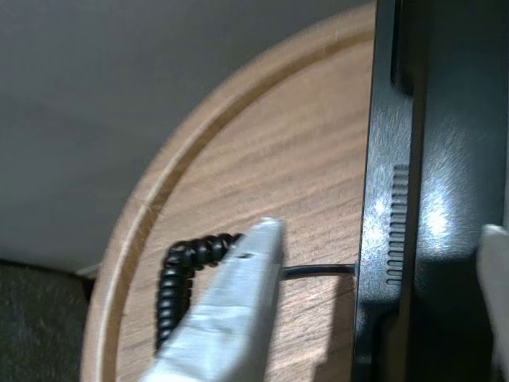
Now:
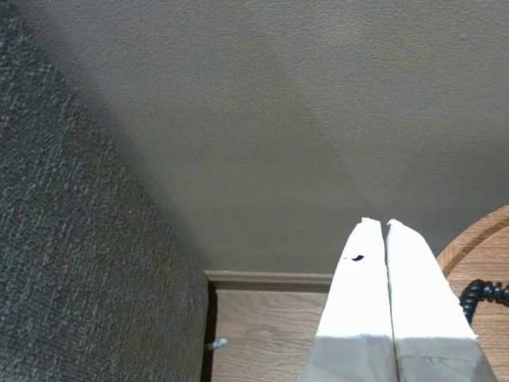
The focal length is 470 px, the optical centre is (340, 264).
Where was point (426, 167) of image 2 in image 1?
[167, 72]
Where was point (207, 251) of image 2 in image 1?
[50, 256]
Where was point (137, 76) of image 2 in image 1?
out of view
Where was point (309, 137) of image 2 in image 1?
out of view
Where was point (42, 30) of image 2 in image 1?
out of view
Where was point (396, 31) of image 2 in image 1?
out of view
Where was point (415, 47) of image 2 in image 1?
out of view
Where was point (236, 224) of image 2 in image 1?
[36, 223]
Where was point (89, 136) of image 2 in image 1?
out of view
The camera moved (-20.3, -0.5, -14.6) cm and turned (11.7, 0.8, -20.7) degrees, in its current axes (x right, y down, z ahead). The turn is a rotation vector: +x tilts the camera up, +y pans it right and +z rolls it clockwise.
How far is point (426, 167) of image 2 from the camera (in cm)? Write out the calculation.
Same point in image 1: (167, 72)
Lens distortion: small
Without the rotation = (167, 72) rotated by (-11.7, -0.8, 20.7) degrees = (230, 129)
Disparity in x = 230 − 426 = -196 px
Pixels from centre = 230 − 340 = -110 px
Depth = (focal length × move right − pixels from centre × move ahead) ÷ disparity = (470 × (-20.3) − (-110) × (-14.6)) ÷ (-196) = (-9541 − 1606) ÷ (-196) = -11147 ÷ (-196) = 56.9 cm
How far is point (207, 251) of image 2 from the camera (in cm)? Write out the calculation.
Same point in image 1: (50, 256)
Lens distortion: small
Without the rotation = (50, 256) rotated by (-11.7, -0.8, 20.7) degrees = (47, 247)
Disparity in x = 47 − 207 = -160 px
Pixels from centre = 47 − 340 = -293 px
Depth = (focal length × move right − pixels from centre × move ahead) ÷ disparity = (470 × (-20.3) − (-293) × (-14.6)) ÷ (-160) = (-9541 − 4277.8) ÷ (-160) = -13818.8 ÷ (-160) = 86.4 cm
